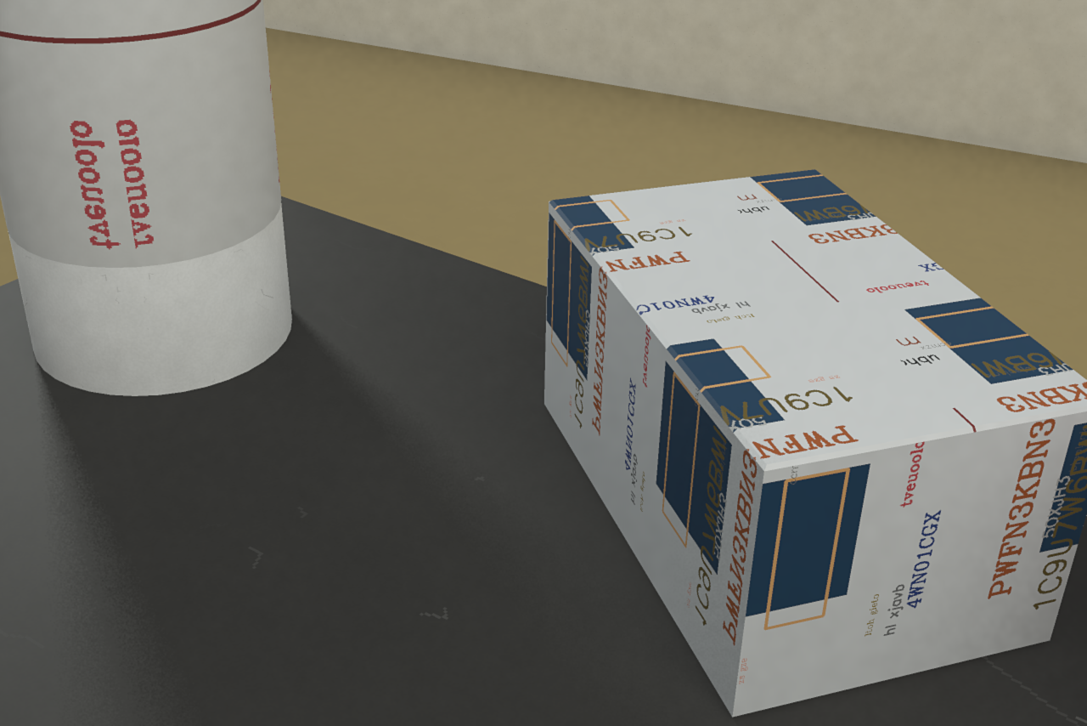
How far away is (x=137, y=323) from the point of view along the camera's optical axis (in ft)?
1.156

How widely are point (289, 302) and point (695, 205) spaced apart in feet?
0.443

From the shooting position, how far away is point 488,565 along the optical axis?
30.4cm

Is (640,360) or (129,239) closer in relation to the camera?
(640,360)

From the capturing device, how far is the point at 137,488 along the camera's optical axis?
0.327 metres

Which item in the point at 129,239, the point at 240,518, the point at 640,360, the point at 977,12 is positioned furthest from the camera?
the point at 977,12

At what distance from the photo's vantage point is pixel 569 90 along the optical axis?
3.272 meters

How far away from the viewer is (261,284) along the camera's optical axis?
37.1 cm

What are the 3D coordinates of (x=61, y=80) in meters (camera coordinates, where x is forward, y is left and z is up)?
(0.317, 0.117, 0.069)

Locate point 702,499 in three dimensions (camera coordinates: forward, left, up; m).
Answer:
(0.262, -0.032, -0.027)

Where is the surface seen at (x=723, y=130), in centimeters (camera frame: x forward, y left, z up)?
(305.2, -42.3, 54.4)

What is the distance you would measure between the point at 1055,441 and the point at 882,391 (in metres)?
0.034

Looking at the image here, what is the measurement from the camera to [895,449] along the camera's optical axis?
240 millimetres

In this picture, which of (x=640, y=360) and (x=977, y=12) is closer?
(x=640, y=360)

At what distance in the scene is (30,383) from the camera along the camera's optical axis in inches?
14.50

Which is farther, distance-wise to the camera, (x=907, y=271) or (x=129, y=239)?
(x=129, y=239)

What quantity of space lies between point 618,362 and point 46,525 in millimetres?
143

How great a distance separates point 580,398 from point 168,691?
0.122 metres

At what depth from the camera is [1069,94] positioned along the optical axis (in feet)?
9.405

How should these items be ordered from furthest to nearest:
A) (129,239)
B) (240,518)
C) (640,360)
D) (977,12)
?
1. (977,12)
2. (129,239)
3. (240,518)
4. (640,360)

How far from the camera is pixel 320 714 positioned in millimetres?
263

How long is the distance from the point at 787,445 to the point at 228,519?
0.481 ft

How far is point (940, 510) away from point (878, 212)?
8.250 ft
